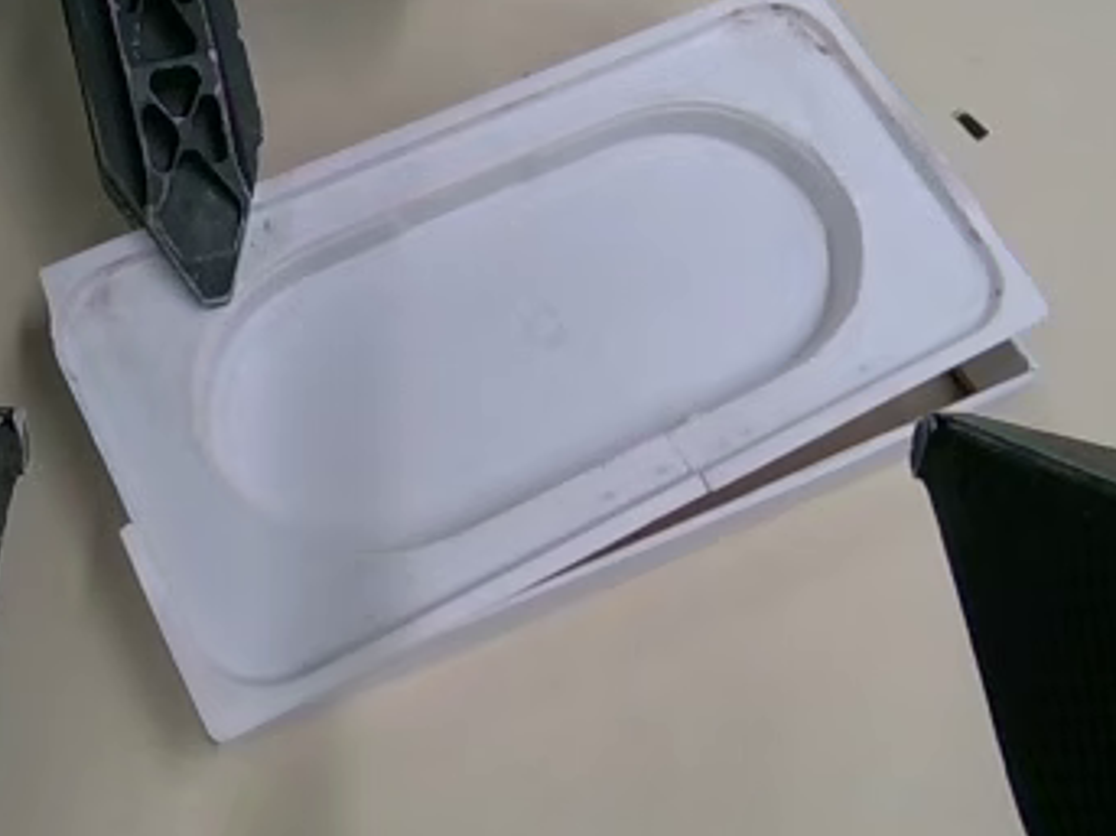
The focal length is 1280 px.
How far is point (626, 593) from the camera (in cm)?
23.5
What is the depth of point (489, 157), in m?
0.269
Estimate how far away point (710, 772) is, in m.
0.223
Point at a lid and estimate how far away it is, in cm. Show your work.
Pixel: (531, 317)
Opposite edges: (123, 495), (946, 171)
Apparent size = sqrt((946 - 123)**2 + (495 - 171)**2) = 884 px
True size ~ 18.2 cm
Distance = focal length * true size / apparent size = 1280 * 18.2 / 884 = 26.4 cm
